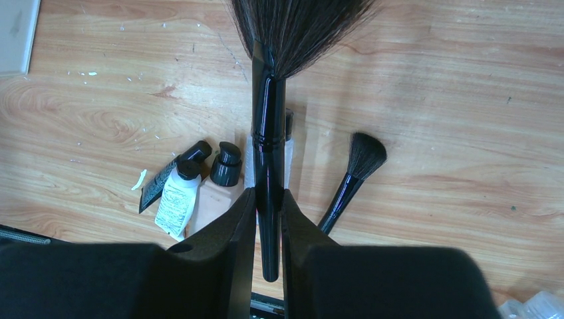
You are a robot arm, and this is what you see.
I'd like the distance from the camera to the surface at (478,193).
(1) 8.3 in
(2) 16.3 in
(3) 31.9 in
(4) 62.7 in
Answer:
1
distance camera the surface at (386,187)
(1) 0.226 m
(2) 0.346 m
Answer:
1
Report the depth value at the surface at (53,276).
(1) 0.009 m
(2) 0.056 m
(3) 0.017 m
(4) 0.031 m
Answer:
4
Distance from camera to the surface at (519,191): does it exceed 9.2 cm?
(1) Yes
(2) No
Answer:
1
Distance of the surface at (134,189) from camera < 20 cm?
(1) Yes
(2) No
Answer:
2
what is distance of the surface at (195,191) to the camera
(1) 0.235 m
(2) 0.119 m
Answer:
1
